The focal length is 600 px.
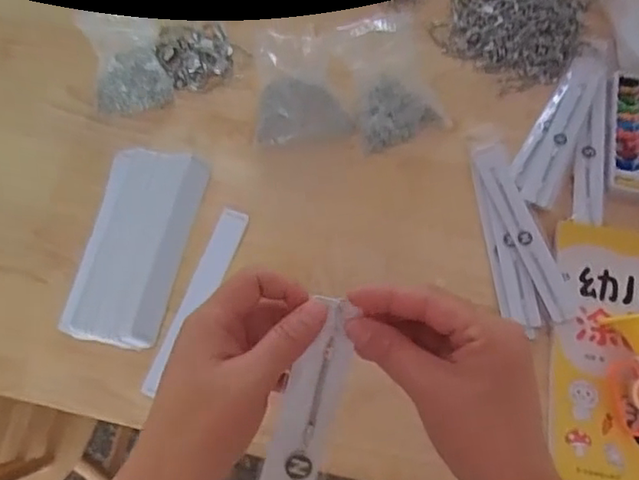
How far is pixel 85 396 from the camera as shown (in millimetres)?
562

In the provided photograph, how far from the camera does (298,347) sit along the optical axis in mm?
306

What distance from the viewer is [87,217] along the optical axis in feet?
2.114

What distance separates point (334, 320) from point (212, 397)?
0.249 feet

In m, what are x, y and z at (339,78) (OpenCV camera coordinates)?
(0.023, -0.186, 0.693)

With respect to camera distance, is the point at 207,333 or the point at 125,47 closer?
the point at 207,333

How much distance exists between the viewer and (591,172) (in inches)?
26.13

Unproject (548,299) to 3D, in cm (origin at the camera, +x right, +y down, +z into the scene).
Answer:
(23.0, 6.0, 60.4)

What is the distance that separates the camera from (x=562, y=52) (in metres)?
0.731

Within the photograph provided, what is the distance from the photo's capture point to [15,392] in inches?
21.65

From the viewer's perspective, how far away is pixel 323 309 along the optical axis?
315 millimetres

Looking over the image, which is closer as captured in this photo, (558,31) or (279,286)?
(279,286)

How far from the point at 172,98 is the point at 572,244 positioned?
47.1 cm

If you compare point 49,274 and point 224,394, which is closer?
point 224,394

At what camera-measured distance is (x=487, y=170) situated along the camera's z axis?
25.94 inches

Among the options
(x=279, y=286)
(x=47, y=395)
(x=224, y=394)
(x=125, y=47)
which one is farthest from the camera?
(x=125, y=47)

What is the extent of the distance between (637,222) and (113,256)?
544 mm

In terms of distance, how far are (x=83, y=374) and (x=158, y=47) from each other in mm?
385

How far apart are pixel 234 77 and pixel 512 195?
348mm

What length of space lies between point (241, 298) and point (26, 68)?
55.0 cm

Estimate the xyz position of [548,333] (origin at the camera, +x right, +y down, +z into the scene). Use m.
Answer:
(0.228, 0.093, 0.597)

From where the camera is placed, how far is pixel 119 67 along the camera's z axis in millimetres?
693

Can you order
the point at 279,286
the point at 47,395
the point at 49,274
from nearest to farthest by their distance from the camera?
1. the point at 279,286
2. the point at 47,395
3. the point at 49,274
